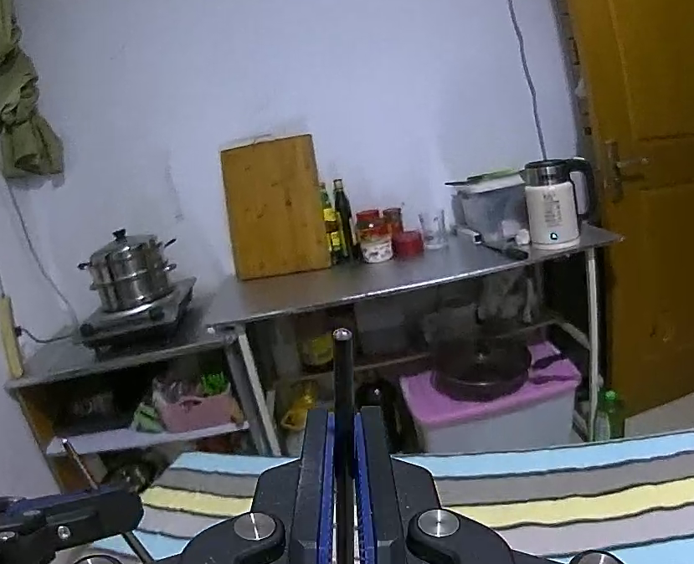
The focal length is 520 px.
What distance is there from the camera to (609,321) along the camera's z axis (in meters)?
1.53

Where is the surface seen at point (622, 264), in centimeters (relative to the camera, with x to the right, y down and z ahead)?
(87.3, -6.1, 147.0)

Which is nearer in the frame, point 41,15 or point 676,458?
point 676,458

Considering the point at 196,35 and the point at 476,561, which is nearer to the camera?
the point at 476,561

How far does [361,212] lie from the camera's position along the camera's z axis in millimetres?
1716

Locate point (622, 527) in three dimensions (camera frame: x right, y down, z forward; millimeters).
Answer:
(279, 245, 423)

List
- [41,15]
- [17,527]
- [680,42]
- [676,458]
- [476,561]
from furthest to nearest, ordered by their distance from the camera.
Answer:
[41,15]
[680,42]
[676,458]
[17,527]
[476,561]

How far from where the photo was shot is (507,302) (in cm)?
168.7

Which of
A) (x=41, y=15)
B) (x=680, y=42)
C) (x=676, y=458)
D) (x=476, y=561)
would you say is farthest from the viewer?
(x=41, y=15)

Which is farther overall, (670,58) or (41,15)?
(41,15)

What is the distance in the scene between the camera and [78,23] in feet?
4.87

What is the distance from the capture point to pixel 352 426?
0.11m

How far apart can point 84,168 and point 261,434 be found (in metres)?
1.09

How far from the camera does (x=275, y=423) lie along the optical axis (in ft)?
4.80

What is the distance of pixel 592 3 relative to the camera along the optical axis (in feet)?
4.17

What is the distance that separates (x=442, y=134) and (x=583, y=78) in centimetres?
52.2

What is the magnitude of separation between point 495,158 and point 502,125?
121mm

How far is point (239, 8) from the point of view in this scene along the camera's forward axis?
1.54 m

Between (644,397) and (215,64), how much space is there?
1892 mm

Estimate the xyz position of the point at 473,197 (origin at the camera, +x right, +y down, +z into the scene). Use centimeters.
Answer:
(40.0, -27.0, 158.8)

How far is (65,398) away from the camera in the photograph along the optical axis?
145.4 cm

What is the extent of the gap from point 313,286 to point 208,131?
2.135 feet

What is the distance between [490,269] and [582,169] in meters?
0.39
